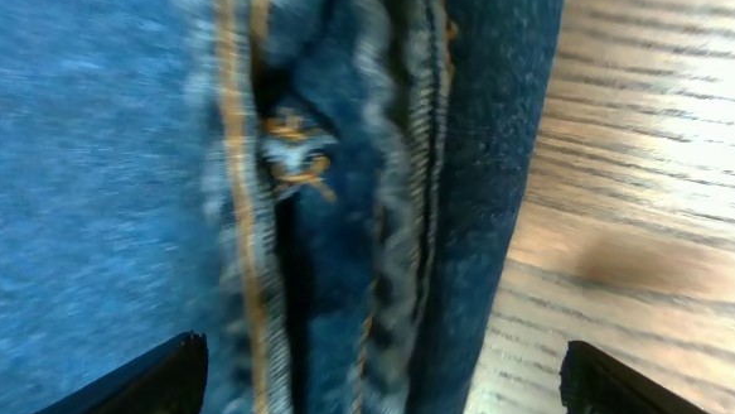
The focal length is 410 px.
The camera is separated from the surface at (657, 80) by 10.0 centimetres.
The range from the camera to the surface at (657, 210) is 10.5 centimetres.
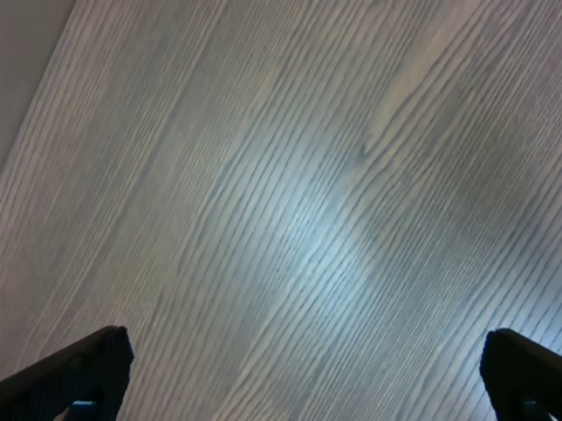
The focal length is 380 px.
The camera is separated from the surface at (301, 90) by 39.6 centimetres.
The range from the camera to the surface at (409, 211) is 37.4 centimetres.
